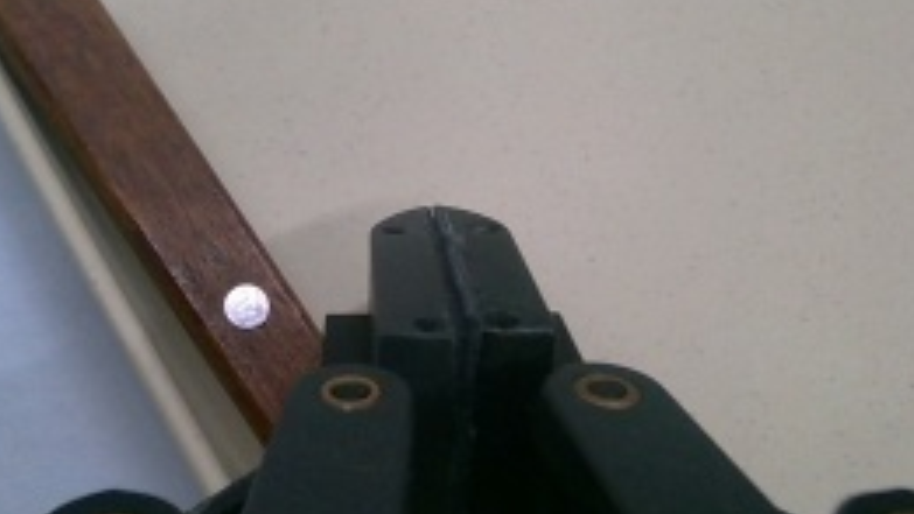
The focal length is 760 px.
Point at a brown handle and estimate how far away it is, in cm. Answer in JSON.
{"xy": [82, 78], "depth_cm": 10.6}
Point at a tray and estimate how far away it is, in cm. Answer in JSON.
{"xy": [723, 57], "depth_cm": 14.5}
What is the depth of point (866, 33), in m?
0.15
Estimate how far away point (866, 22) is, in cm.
15.6
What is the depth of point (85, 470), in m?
0.10
